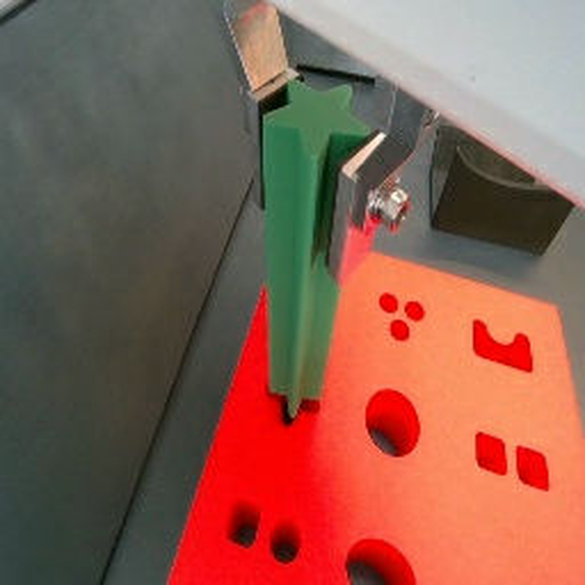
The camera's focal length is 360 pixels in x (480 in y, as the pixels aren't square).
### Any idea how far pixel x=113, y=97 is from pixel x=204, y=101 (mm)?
I'd say 105 mm.

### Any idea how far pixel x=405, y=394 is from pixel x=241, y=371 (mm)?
I'd say 114 mm.

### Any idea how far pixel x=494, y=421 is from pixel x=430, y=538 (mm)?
I'd say 78 mm.

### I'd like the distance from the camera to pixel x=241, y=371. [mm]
250 mm, roughly.

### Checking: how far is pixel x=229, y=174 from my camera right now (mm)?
I'd estimate 390 mm.

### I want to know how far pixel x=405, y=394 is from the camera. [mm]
Looks like 244 mm.

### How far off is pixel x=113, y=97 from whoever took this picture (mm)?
Pixel x=113, y=97 sits about 300 mm away.

